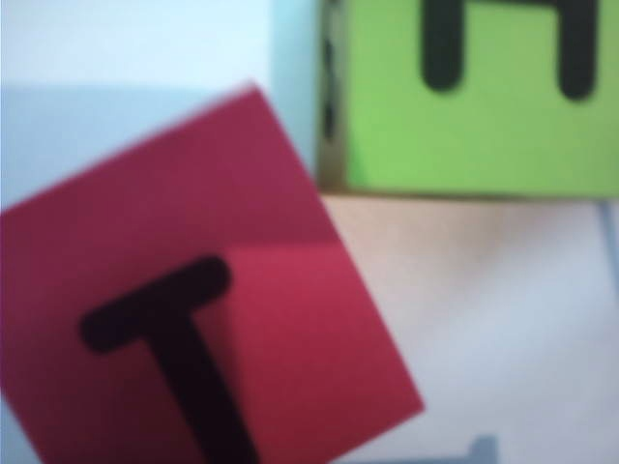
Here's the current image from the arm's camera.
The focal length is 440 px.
**Question:** How far away does the point at [42, 106] sit from the point where this was shot?
**Answer:** 10.0cm.

**Question:** please estimate depth for the point at [266, 80]
**Answer:** 10.5cm.

**Question:** I need the actual distance from the point at [266, 80] to the point at [42, 106], not the on-screen one.
**Answer:** 5.1cm.

**Question:** Is the point at [445, 63] less than 3.5cm away from where the picture was taken? (Y/N)
**Answer:** N.

**Question:** How far is the point at [482, 328] from me, looking through this camera?
**Answer:** 11.5cm.

**Question:** Can you tell how far the point at [157, 34] is from the camera?
**Answer:** 10.2cm.

**Question:** Depth estimate for the point at [486, 348], please.
**Answer:** 11.5cm.

